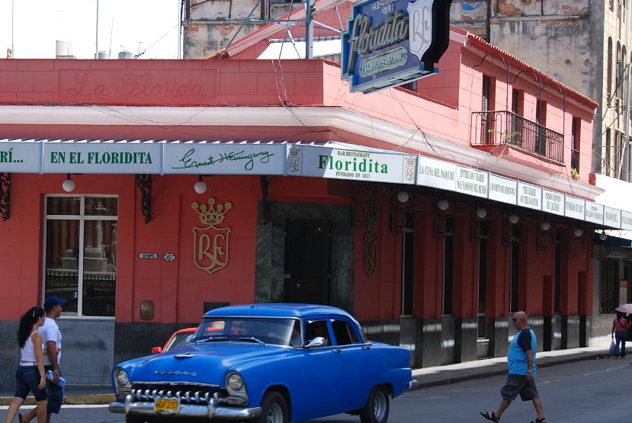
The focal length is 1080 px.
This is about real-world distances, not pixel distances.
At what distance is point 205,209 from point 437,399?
19.3ft

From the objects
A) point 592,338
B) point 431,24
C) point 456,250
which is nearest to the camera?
point 431,24

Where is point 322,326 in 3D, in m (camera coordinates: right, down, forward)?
(0.08, 1.42, 13.28)

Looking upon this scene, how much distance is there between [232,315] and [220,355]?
4.26ft

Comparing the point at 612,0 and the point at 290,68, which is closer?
the point at 290,68

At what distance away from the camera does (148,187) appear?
21.1m

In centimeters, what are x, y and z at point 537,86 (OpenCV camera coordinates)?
(648, -366, 3177)

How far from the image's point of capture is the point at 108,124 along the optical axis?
21.0m

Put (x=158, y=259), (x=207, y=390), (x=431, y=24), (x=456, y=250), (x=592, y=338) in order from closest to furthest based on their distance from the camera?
(x=207, y=390) → (x=431, y=24) → (x=158, y=259) → (x=456, y=250) → (x=592, y=338)

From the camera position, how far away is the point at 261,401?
38.2ft

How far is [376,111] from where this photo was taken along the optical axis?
22.6 m

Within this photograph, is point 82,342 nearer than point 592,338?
Yes

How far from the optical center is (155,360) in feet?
39.1

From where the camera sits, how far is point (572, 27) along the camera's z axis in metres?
41.3

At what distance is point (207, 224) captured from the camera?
2129 cm

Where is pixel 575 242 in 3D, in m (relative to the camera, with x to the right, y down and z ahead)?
(8.58, 1.04, 35.93)

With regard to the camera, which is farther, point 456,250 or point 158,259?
point 456,250

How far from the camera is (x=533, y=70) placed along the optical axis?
1209 inches

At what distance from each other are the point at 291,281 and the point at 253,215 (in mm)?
1653

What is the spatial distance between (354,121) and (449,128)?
17.9ft

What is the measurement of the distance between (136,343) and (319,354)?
30.0 ft

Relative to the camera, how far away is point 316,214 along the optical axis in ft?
72.1

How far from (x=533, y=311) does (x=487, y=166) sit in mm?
7226
